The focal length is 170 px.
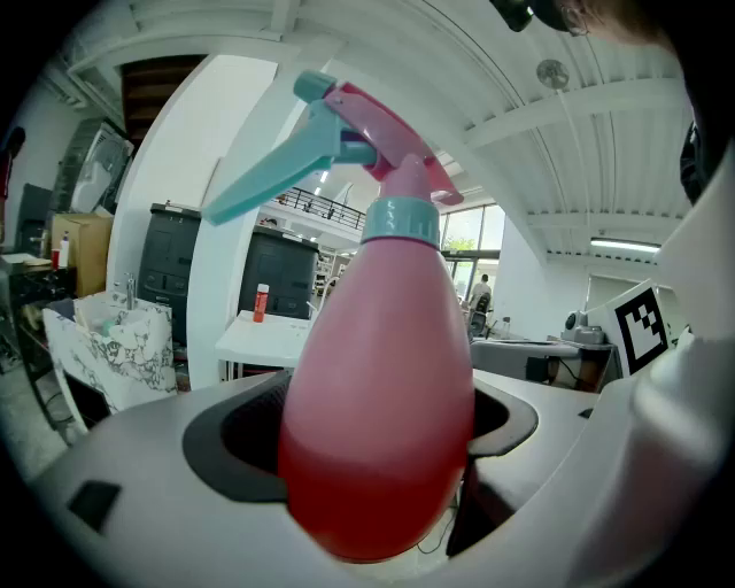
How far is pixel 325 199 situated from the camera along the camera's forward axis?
5928mm

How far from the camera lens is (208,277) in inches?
25.10

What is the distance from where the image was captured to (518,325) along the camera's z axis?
309.6 centimetres

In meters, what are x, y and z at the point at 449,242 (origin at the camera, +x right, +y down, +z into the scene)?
(3.084, -1.873, 6.106)

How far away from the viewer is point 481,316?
296.0cm

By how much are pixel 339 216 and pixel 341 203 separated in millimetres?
587

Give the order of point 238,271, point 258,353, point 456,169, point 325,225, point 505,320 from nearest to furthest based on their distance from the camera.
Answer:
point 258,353 → point 238,271 → point 505,320 → point 456,169 → point 325,225

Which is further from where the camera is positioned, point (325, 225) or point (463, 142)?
point (325, 225)

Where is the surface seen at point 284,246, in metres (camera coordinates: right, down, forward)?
(-0.557, -0.304, 1.066)

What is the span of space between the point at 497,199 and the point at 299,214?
5.745 meters

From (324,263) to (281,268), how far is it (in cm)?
553.7

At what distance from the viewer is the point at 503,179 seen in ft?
5.159

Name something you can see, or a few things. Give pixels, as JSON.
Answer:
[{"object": "bottle", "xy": [379, 379]}]

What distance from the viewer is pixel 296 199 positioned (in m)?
5.461

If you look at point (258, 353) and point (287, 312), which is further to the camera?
point (287, 312)

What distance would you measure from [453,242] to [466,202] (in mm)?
1534

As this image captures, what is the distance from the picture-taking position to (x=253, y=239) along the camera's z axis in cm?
94.5

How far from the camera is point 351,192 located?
6.169m
